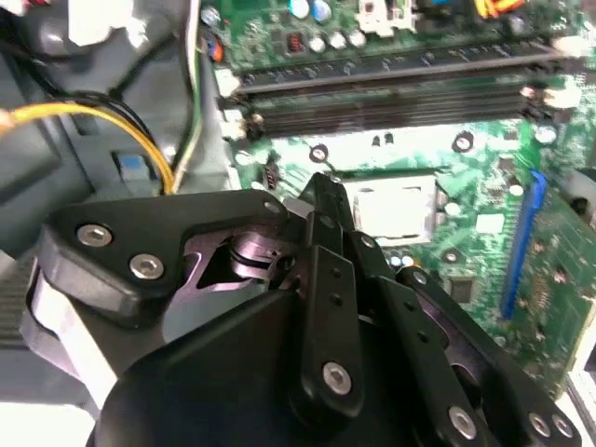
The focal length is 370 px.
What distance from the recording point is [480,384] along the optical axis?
0.09 m

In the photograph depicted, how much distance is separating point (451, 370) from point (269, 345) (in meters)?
0.04

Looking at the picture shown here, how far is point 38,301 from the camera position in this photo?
0.07 m

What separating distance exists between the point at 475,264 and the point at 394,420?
0.608ft

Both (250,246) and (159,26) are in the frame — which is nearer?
(250,246)

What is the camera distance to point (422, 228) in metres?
0.21

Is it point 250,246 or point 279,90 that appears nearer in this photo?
point 250,246

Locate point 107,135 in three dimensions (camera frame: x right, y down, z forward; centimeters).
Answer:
(-11.6, -5.3, 22.5)

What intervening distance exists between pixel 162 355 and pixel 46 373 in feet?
0.28

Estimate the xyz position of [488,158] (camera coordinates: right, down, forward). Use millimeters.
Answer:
(100, -33, 191)

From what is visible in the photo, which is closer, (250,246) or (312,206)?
(250,246)

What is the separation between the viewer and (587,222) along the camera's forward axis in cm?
15.3

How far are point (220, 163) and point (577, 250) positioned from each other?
0.19 meters

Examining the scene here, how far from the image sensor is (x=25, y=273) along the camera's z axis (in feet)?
0.55

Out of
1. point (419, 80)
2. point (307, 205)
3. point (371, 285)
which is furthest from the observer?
point (419, 80)

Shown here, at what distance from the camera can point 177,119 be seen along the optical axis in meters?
0.21

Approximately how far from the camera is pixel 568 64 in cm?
14.9

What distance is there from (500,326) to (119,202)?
261mm

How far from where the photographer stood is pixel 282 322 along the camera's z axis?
0.262 feet

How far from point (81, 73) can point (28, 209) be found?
82 mm

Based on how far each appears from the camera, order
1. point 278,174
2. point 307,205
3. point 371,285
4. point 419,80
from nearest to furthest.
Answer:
1. point 371,285
2. point 307,205
3. point 419,80
4. point 278,174

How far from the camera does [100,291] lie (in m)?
0.07

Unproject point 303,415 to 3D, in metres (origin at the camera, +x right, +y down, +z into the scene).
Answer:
(0.001, 0.032, 0.060)
